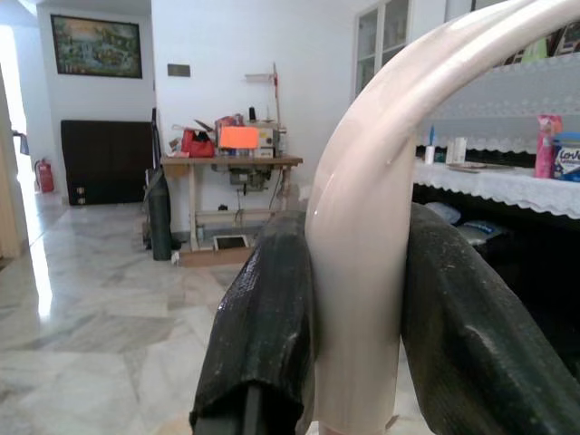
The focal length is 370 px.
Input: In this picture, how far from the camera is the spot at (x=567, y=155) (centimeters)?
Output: 128.1
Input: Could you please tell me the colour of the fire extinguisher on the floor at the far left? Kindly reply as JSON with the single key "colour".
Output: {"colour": "red"}
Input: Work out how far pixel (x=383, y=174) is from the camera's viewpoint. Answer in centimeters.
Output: 6.6
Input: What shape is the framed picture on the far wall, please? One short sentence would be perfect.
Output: The framed picture is rectangular.
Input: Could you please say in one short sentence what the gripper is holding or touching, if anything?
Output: The gripper is holding a smooth, glossy, cream-coloured object that curves over at the top.
